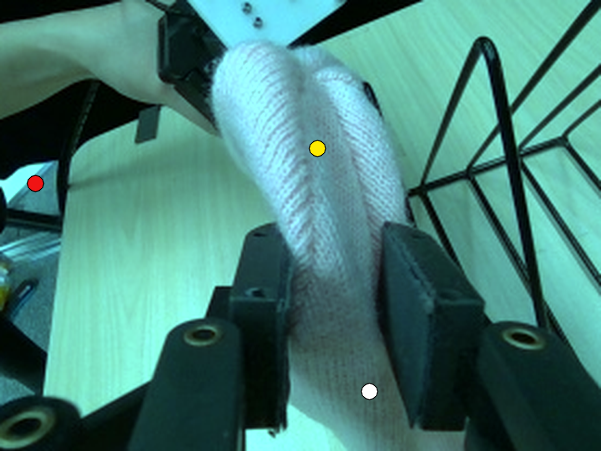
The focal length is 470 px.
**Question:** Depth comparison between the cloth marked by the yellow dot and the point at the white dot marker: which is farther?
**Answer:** the cloth marked by the yellow dot

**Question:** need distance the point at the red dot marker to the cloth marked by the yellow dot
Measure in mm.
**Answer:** approx. 1662 millimeters

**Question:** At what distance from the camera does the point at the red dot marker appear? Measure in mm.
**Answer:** approx. 1528 millimeters

